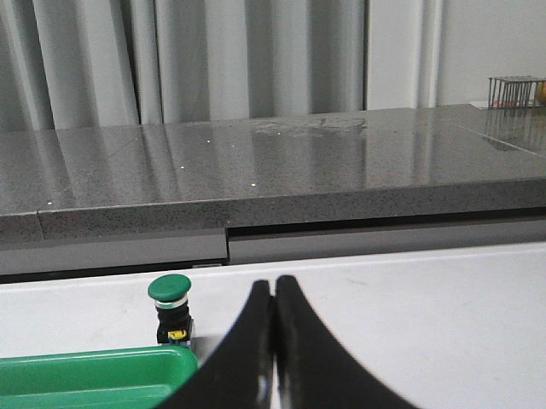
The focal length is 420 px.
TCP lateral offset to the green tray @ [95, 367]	Left 15.8 centimetres.
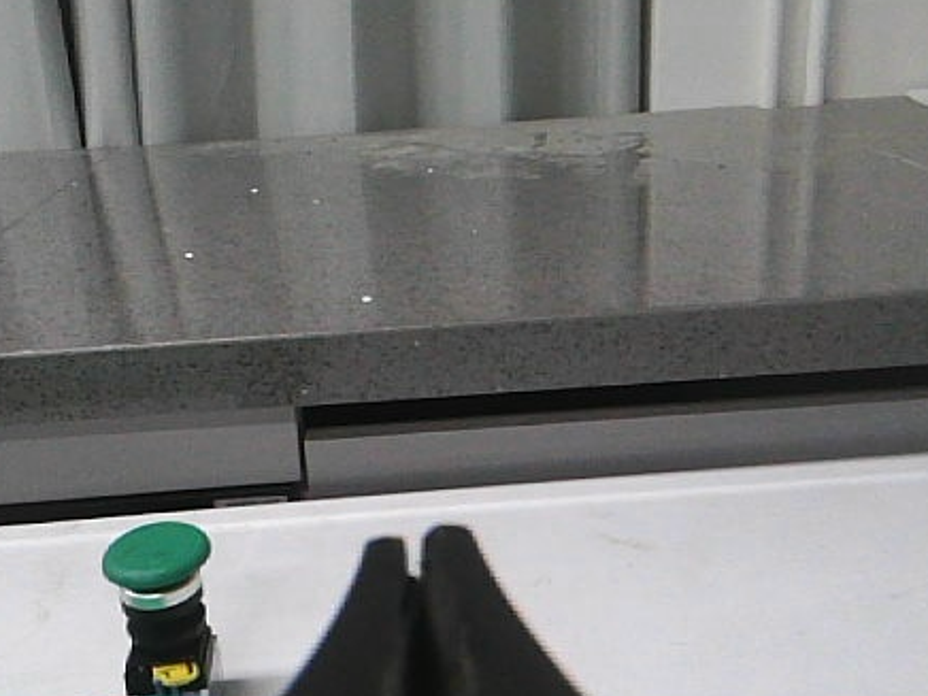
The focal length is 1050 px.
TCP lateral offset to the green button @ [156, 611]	Left 9.4 centimetres.
